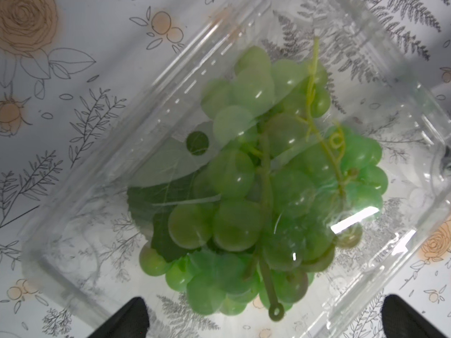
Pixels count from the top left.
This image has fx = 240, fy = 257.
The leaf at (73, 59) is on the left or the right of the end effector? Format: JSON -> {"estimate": "left"}
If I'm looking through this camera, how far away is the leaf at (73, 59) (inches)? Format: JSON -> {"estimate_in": 5.7}
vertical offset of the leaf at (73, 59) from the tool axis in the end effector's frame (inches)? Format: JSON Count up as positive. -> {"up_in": 3.1}
